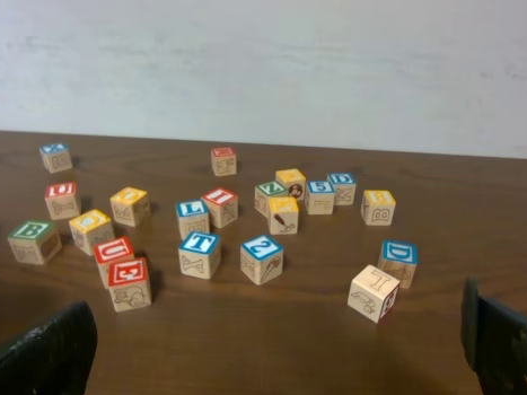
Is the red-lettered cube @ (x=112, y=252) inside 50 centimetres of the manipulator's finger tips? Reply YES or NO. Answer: YES.
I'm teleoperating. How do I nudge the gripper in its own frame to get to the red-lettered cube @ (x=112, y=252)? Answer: 14.6 centimetres left, 10.4 centimetres down, 20.4 centimetres forward.
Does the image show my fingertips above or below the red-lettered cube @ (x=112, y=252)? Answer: Below.
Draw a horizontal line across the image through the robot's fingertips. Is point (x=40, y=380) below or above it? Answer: Below.
